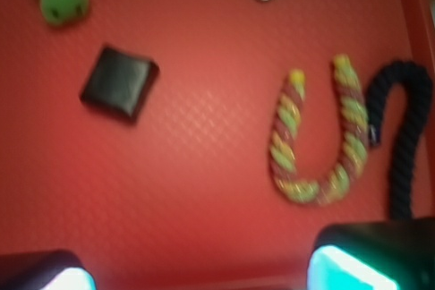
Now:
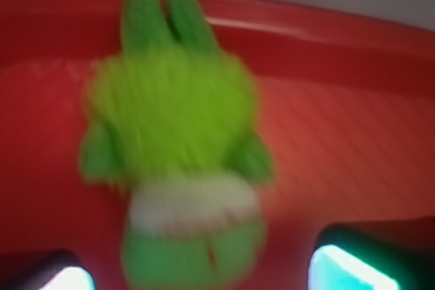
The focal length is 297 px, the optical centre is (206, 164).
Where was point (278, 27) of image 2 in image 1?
out of view
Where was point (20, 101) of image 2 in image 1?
out of view
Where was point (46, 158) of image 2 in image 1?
out of view
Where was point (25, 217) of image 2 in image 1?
[16, 19]
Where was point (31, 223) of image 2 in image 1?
[18, 20]
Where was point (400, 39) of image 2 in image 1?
out of view
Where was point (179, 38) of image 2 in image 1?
out of view
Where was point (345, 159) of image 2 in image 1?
out of view
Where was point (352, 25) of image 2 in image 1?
out of view
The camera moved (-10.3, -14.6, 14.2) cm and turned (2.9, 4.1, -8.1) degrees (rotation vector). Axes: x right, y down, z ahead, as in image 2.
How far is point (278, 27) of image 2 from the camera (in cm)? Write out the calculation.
In image 1: out of view, so can't triangulate
Estimated depth ~ 8.9 cm
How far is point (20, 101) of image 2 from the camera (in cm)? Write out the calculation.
In image 1: out of view, so can't triangulate
Estimated depth ~ 8.7 cm
